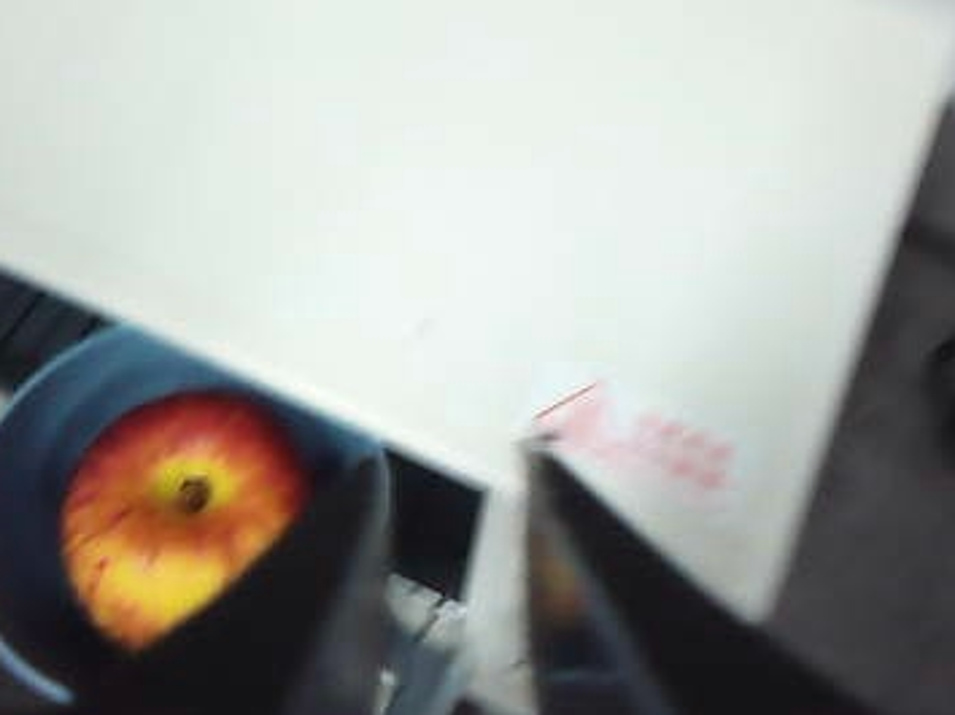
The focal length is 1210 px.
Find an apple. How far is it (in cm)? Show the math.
Position in the image: (190, 484)
Opposite edges: (74, 588), (271, 416)
Size in pixels = √((271 - 74)² + (588 - 416)²) = 262 px
Physical size ≈ 7.0 cm
Depth = focal length × physical size / size in pixels = 1210 × 7.0 / 262 = 32.3 cm
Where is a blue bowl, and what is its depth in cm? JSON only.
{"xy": [9, 576], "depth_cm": 34.1}
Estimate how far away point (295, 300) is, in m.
0.299
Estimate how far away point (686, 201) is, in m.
0.328
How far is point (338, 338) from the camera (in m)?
0.295
